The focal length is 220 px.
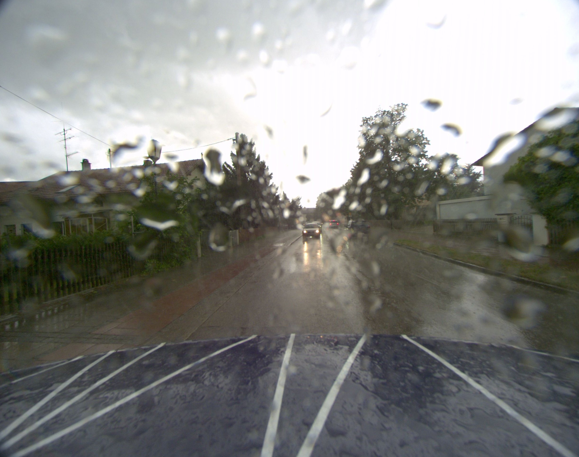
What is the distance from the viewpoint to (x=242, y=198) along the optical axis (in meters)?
15.5

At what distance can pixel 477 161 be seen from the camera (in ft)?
77.6

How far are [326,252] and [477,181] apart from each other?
64.9 meters

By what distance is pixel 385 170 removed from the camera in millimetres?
28540

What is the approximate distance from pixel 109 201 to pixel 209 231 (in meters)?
7.73

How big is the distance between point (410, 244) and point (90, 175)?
1019 inches

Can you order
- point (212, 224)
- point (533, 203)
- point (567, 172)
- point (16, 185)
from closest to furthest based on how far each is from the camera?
point (567, 172) → point (533, 203) → point (212, 224) → point (16, 185)

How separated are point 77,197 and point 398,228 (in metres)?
26.9

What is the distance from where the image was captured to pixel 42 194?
16.4m

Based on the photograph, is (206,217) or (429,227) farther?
(429,227)

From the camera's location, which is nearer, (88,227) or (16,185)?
(88,227)

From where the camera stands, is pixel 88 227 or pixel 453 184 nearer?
pixel 88 227

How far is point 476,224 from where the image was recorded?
11411mm

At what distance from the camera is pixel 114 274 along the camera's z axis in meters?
5.65

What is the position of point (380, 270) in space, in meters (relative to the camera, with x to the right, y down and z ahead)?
(2.96, 1.37, 7.01)

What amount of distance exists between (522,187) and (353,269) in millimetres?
8692

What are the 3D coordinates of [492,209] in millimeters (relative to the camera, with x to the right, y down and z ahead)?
(17514, -1663, 18329)

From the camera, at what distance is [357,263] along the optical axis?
8.28 m

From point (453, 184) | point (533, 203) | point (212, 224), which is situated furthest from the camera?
point (453, 184)

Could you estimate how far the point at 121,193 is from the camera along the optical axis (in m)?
15.0

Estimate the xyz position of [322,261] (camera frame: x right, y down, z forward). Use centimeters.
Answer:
(135, 134, 878)

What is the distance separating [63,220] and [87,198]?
3.17 m

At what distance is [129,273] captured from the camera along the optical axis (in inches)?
240
